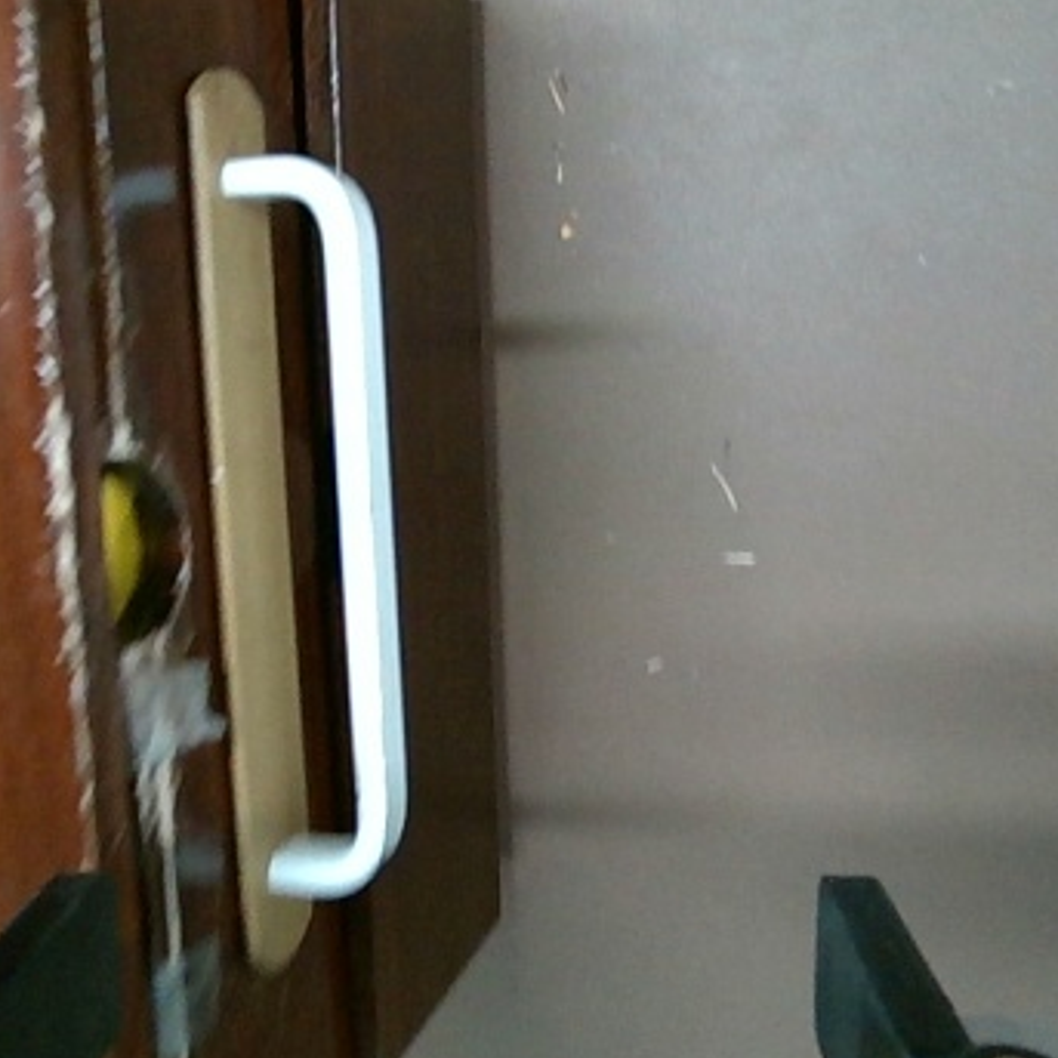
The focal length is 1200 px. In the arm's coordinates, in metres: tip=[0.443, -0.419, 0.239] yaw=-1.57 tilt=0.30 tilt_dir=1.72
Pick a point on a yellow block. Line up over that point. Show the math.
Yellow block: at (124, 547)
Going straight down, the gripper lands at: (731, 540)
Offset right in the picture ~ -0.089 m
Offset up in the picture ~ 0.036 m
Picture right, in the arm's axes = (cos(yaw), sin(yaw)) = (cos(-1.57), sin(-1.57)) = (0.001, -1.000)
Picture up, in the arm's axes = (-sin(yaw), cos(yaw)) = (1.000, 0.001)
Move = offset right * picture right + offset up * picture up = -0.089 * (0.001, -1.000) + 0.036 * (1.000, 0.001) = (0.036, 0.089) m
Target = tip + move = (0.443, -0.419) + (0.036, 0.089) = (0.479, -0.330) m
Length of the move = sqrt(0.036**2 + 0.089**2) = 0.096 m
Lined up before the move (within 0.02 m)? 0.096 >= 0.02, so no
